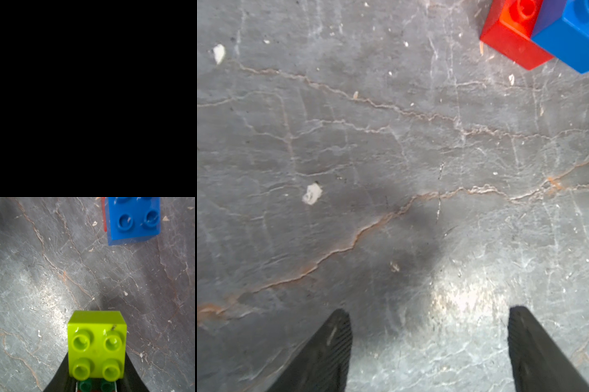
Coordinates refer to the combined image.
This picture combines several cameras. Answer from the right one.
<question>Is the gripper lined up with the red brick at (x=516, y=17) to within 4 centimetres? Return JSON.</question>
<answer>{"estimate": false}</answer>
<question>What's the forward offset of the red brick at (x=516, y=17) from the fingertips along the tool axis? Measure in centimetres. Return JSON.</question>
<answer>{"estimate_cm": 6.7}</answer>
